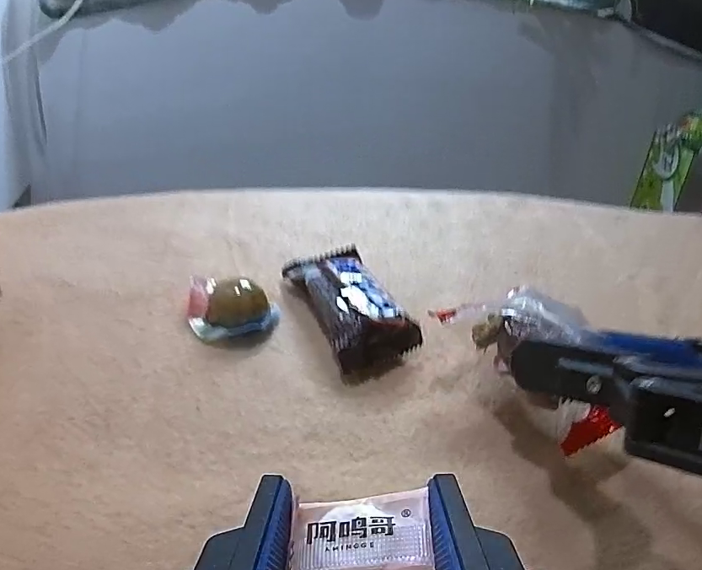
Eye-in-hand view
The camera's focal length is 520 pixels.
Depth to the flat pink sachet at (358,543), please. 10.4 cm or so.
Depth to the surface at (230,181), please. Estimated at 73.9 cm.
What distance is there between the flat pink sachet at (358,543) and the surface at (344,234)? I'd say 21.9 cm.
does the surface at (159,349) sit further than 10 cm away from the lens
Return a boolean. true
